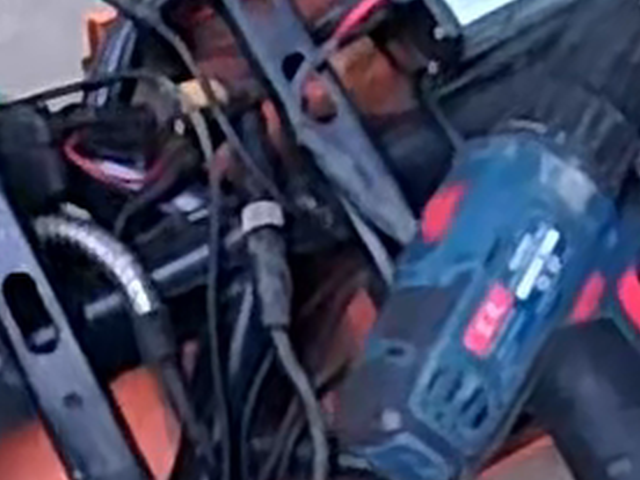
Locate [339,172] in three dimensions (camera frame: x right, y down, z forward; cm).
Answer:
(0.7, -2.3, 53.6)

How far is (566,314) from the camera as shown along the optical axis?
1.632ft

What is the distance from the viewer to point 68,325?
53.4 cm

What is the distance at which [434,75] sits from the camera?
1.931ft

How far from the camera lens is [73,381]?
525 mm

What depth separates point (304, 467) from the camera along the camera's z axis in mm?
544

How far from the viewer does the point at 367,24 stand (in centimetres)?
57.4

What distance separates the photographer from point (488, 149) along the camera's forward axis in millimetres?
502

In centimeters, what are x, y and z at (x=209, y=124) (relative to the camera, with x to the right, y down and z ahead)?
(-4.0, -4.2, 56.1)

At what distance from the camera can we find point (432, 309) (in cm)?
48.2

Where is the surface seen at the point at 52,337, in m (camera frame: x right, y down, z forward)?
(-0.092, 0.033, 0.536)

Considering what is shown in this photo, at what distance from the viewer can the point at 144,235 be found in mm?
575
